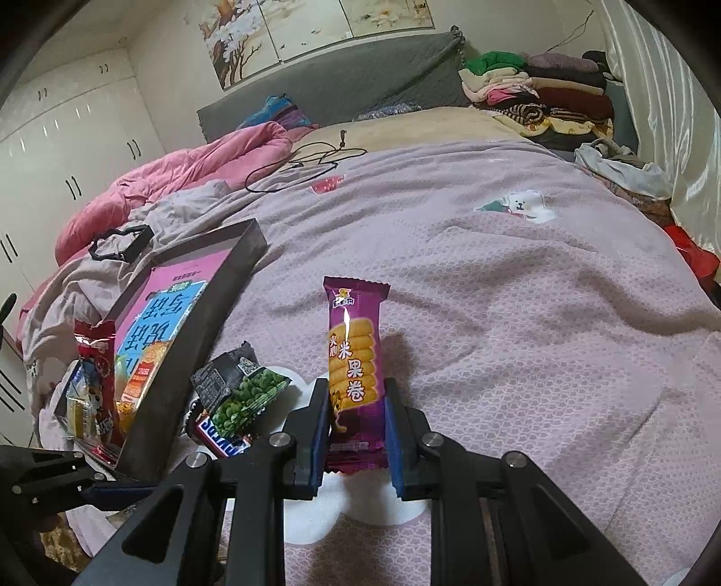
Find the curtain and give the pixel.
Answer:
(676, 113)

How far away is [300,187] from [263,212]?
93 mm

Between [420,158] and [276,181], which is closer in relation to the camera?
[420,158]

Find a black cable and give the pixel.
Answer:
[307,162]

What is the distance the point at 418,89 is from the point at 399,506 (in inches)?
81.41

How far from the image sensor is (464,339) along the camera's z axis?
15.0cm

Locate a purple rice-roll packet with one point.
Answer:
(356,361)

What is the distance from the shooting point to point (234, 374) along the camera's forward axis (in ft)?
0.47

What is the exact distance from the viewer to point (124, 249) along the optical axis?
0.37m

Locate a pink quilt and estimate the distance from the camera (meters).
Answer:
(180, 176), 0.737 meters

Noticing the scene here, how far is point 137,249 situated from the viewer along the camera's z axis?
1.322ft

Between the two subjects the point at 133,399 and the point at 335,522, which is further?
the point at 133,399

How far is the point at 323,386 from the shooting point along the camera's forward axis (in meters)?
0.11

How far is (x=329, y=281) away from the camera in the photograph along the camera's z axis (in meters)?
0.13

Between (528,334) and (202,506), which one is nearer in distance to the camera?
(202,506)

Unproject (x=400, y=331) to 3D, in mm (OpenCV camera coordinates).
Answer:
(25, 9, 155)

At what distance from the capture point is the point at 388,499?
0.339ft

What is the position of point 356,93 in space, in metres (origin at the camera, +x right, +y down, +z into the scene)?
(-0.006, -1.530, 1.463)

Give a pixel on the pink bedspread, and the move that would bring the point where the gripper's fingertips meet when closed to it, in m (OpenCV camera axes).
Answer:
(496,293), offset (0.087, -0.050, 0.030)

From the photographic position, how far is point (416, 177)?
337mm

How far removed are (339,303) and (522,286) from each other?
11.8cm

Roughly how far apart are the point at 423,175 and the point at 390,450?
0.36 metres
